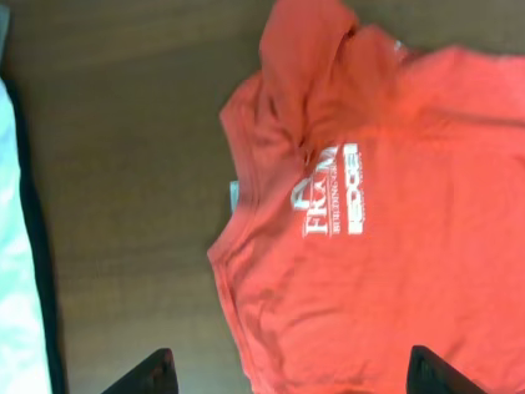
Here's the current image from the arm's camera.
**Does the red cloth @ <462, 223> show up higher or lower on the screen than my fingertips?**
In the photo, the red cloth @ <462, 223> appears higher than the fingertips.

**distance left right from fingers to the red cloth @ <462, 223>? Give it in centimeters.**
Something like 17.8 cm to the right.

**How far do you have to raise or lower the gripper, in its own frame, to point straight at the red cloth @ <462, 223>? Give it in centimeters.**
Shift 11.6 cm down.

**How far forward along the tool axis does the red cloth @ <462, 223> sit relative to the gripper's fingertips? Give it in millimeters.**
About 319 mm along the axis.

